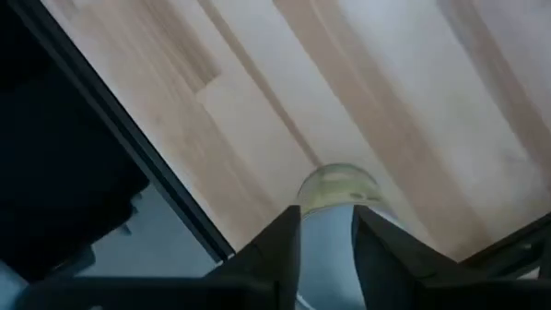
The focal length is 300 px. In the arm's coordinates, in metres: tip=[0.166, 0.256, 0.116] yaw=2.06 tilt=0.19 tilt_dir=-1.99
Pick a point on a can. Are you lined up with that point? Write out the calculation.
Can: at (328, 293)
Where the gripper would land: (328, 194)
Gap right in the picture ≈ 0.001 m
Gap up in the picture ≈ -0.048 m
Picture right, in the arm's axes = (cos(yaw), sin(yaw)) = (cos(2.06), sin(2.06)) = (-0.470, 0.883)
Picture up, in the arm's axes = (-sin(yaw), cos(yaw)) = (-0.883, -0.470)
Move = gap right × picture right + gap up × picture up = 0.001 × (-0.470, 0.883) + (-0.048) × (-0.883, -0.470) = (0.042, 0.023) m
New position = tip + move = (0.166, 0.256) + (0.042, 0.023) = (0.208, 0.279) m
Length of the move = √(0.042² + 0.023²) = 0.048 m
Lined up (within 0.02 m)? 0.048 ≥ 0.02, so no
